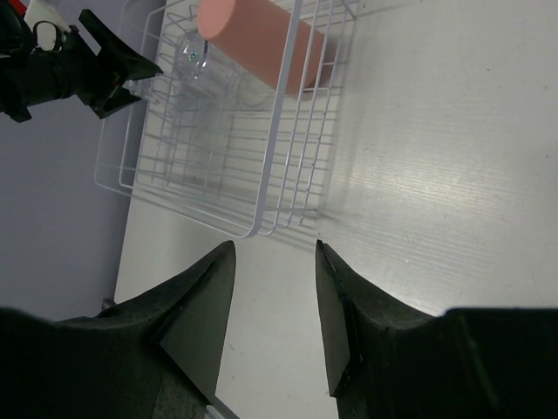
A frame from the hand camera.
depth from camera for the pink cup at (254,35) Answer: About 33.5 cm.
Find the distance between the rack at (270,131) and the camera. Answer: About 31.8 cm.
Need the camera-distance difference: the spot at (182,161) minus the spot at (384,394). Answer: About 56.2 cm.
How far is the spot at (3,218) from me, looking through this camera? Answer: About 60.9 cm.
Quick one: depth of the spot at (507,26)? Answer: About 29.8 cm.
Compute the norm of the vector from the spot at (243,178) to the pink cup at (254,35). Answer: About 21.5 cm.
Say which is nearer to the lens: the spot at (310,257) or the spot at (243,178). Answer: The spot at (310,257).
depth from camera for the spot at (492,156) Answer: About 29.7 cm.
